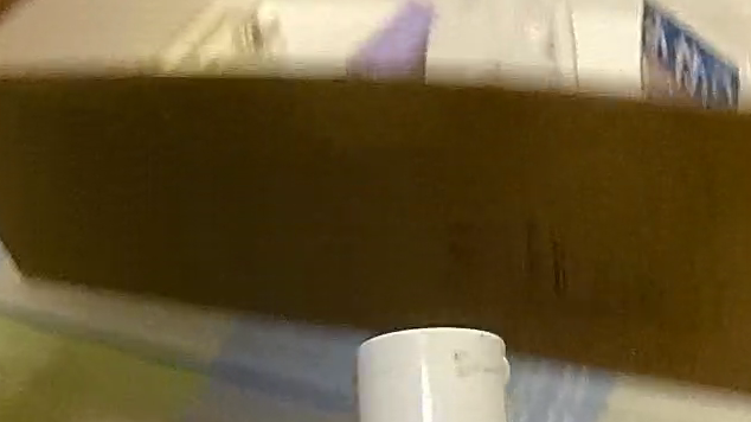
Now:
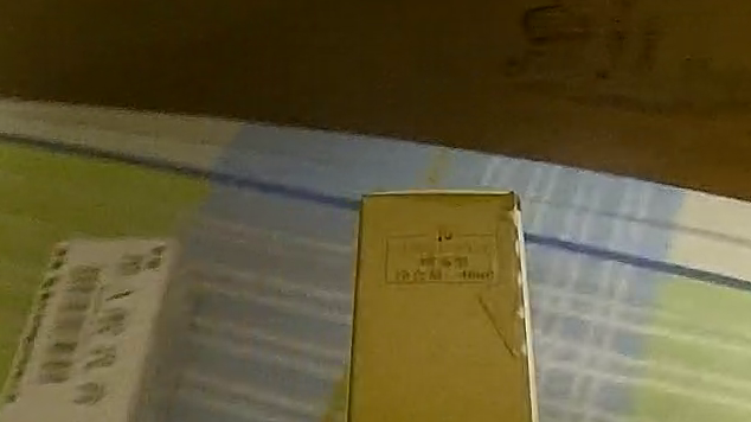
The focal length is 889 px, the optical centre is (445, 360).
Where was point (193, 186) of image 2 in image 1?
[197, 374]
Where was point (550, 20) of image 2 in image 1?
[478, 237]
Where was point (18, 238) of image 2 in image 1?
[50, 412]
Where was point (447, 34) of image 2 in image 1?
[396, 250]
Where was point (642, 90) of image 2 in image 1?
[567, 294]
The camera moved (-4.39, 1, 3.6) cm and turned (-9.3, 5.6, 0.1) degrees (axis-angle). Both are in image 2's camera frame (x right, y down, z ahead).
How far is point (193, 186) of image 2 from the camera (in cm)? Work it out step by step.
In image 1: (197, 374)
Lens distortion: too large to triangulate
Depth by eye ≈ 27.9 cm
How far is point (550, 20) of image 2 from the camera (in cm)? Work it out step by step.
In image 1: (478, 237)
Lens distortion: too large to triangulate
Depth by eye ≈ 22.3 cm
